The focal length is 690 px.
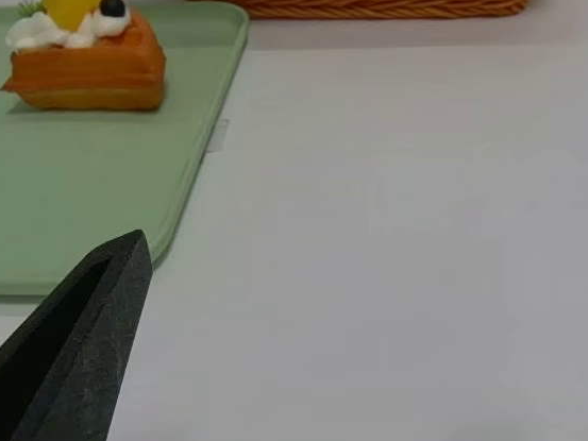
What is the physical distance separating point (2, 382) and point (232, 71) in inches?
13.10

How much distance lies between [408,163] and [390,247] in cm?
6.2

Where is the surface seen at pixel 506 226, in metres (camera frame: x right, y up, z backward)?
(0.089, -0.003, -0.284)

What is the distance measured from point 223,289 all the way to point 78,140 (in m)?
0.140

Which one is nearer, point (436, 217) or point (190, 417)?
point (190, 417)

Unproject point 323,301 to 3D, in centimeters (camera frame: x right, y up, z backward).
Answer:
(1.2, -3.1, -25.9)

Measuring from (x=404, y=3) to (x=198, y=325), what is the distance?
0.280 metres

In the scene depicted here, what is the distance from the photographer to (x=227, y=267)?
0.915ft

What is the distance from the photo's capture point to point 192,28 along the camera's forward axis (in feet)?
1.516

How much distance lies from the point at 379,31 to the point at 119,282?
36.9 cm

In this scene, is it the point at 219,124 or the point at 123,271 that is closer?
the point at 123,271

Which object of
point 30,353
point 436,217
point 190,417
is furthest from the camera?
point 436,217

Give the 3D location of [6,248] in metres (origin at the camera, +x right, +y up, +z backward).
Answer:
(-0.119, -0.012, -0.298)

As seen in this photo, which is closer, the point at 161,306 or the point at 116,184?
the point at 161,306

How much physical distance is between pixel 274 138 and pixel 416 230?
3.96 inches

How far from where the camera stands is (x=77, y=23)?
368mm

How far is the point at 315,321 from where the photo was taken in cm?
25.2

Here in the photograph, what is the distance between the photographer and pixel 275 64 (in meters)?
0.418

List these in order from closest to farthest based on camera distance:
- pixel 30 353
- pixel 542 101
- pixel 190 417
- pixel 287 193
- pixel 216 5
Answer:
pixel 30 353 < pixel 190 417 < pixel 287 193 < pixel 542 101 < pixel 216 5

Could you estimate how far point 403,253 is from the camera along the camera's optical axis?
276mm

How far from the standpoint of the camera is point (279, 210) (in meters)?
0.305

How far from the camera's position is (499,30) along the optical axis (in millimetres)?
433

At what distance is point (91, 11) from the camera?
1.216 feet
